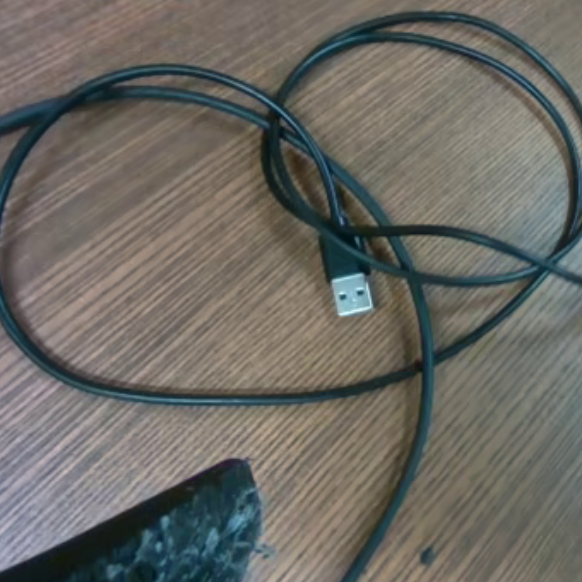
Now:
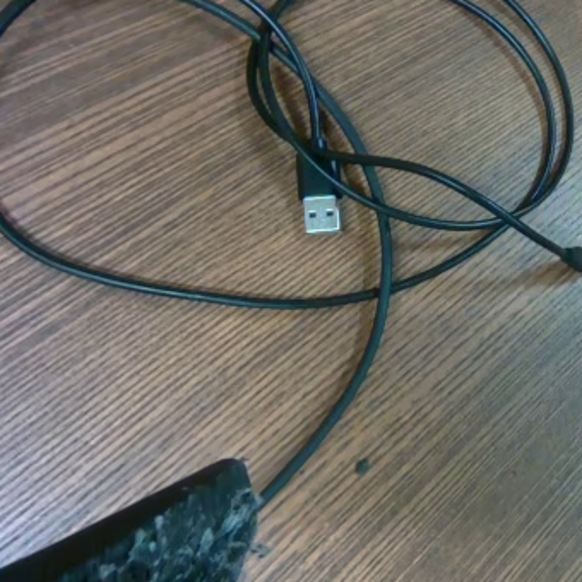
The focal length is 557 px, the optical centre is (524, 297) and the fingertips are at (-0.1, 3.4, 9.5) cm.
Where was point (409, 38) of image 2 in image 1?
[417, 97]
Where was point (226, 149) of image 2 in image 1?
[248, 242]
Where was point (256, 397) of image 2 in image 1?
[308, 498]
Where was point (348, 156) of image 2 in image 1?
[371, 229]
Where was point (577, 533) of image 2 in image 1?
out of view
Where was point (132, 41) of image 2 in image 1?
[145, 151]
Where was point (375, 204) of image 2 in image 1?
[405, 273]
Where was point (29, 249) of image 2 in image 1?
[65, 377]
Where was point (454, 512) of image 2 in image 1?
out of view
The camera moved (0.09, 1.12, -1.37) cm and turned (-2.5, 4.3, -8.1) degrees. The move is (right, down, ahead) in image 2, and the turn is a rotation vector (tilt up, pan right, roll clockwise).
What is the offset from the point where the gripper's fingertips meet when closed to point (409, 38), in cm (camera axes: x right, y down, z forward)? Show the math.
In image 1: (417, 97)
Lens distortion: small, but there's too little parallax to triangulate reliably
Estimated depth ≈ 23.2 cm
Right of the camera = (x - centre x) * depth / focal length = (409 - 524) * 23.2 / 557 = -4.8 cm
Down from the camera = (y - centre y) * depth / focal length = (38 - 297) * 23.2 / 557 = -10.8 cm
Offset = (right, down, depth) - fingertips = (-4.8, -10.8, 23.2) - (-0.1, 3.4, 9.5) = (-4.7, -14.2, 13.7) cm
Would closing now pinch that exact spot? no
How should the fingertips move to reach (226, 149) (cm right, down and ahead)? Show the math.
In image 1: (248, 242)
Lens distortion: small
With the camera's turn undone = (248, 242) rotated by (2.5, -4.3, 8.1) degrees = (205, 171)
Parallax in y = 171 - 149 = 22 px
Pixels from centre = 171 - 297 = -126 px
Depth = (focal length * move down - pixels from centre * move ahead) / parallax = (557 * 1.12 - (-126) * (-1.37)) / 22 = (623.84 - 172.62) / 22 = 451.22 / 22 = 20.5 cm
Right of the camera = (x - centre x) * depth / focal length = (226 - 524) * 20.5 / 557 = -11.0 cm
Down from the camera = (y - centre y) * depth / focal length = (149 - 297) * 20.5 / 557 = -5.4 cm
Offset = (right, down, depth) - fingertips = (-11.0, -5.4, 20.5) - (-0.1, 3.4, 9.5) = (-10.9, -8.8, 11.0) cm
Would closing now pinch that exact spot? no
